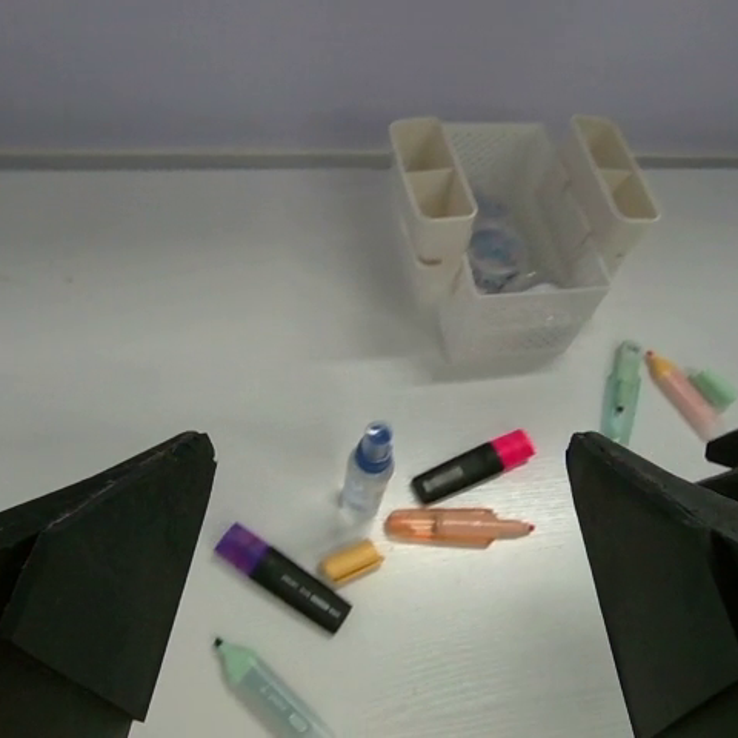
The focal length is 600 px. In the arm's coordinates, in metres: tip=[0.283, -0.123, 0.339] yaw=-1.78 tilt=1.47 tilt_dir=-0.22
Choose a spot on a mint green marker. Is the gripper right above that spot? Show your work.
Mint green marker: pixel (262, 691)
Where the gripper would land: (327, 653)
Gap right in the picture ≈ -0.041 m
Gap up in the picture ≈ -0.025 m
Picture right, in the arm's axes = (cos(yaw), sin(yaw)) = (cos(-1.78), sin(-1.78)) = (-0.208, -0.978)
Picture up, in the arm's axes = (-sin(yaw), cos(yaw)) = (0.978, -0.208)
Move = gap right × picture right + gap up × picture up = -0.041 × (-0.208, -0.978) + (-0.025) × (0.978, -0.208) = (-0.016, 0.045) m
Target = tip + move = (0.283, -0.123) + (-0.016, 0.045) = (0.267, -0.078) m
Distance to move = √((-0.016)² + 0.045²) = 0.048 m
Lined up (within 0.02 m)? 0.048 ≥ 0.02, so no
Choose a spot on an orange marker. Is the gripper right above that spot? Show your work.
Orange marker: pixel (466, 526)
Where the gripper would land: (327, 653)
Gap right in the picture ≈ 0.099 m
Gap up in the picture ≈ 0.089 m
Picture right, in the arm's axes = (cos(yaw), sin(yaw)) = (cos(-1.78), sin(-1.78)) = (-0.208, -0.978)
Picture up, in the arm's axes = (-sin(yaw), cos(yaw)) = (0.978, -0.208)
Move = gap right × picture right + gap up × picture up = 0.099 × (-0.208, -0.978) + 0.089 × (0.978, -0.208) = (0.066, -0.115) m
Target = tip + move = (0.283, -0.123) + (0.066, -0.115) = (0.349, -0.238) m
Distance to move = √(0.066² + (-0.115)²) = 0.133 m
Lined up (within 0.02 m)? 0.133 ≥ 0.02, so no
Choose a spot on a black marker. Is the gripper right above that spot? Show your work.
Black marker: pixel (259, 560)
Where the gripper would land: (327, 653)
Gap right in the picture ≈ -0.053 m
Gap up in the picture ≈ 0.055 m
Picture right, in the arm's axes = (cos(yaw), sin(yaw)) = (cos(-1.78), sin(-1.78)) = (-0.208, -0.978)
Picture up, in the arm's axes = (-sin(yaw), cos(yaw)) = (0.978, -0.208)
Move = gap right × picture right + gap up × picture up = -0.053 × (-0.208, -0.978) + 0.055 × (0.978, -0.208) = (0.065, 0.040) m
Target = tip + move = (0.283, -0.123) + (0.065, 0.040) = (0.348, -0.083) m
Distance to move = √(0.065² + 0.040²) = 0.076 m
Lined up (within 0.02 m)? 0.076 ≥ 0.02, so no
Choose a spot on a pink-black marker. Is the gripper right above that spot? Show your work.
Pink-black marker: pixel (511, 449)
Where the gripper would land: (327, 653)
Gap right in the picture ≈ 0.138 m
Gap up in the picture ≈ 0.154 m
Picture right, in the arm's axes = (cos(yaw), sin(yaw)) = (cos(-1.78), sin(-1.78)) = (-0.208, -0.978)
Picture up, in the arm's axes = (-sin(yaw), cos(yaw)) = (0.978, -0.208)
Move = gap right × picture right + gap up × picture up = 0.138 × (-0.208, -0.978) + 0.154 × (0.978, -0.208) = (0.122, -0.167) m
Target = tip + move = (0.283, -0.123) + (0.122, -0.167) = (0.405, -0.290) m
Distance to move = √(0.122² + (-0.167)²) = 0.207 m
Lined up (within 0.02 m)? 0.207 ≥ 0.02, so no
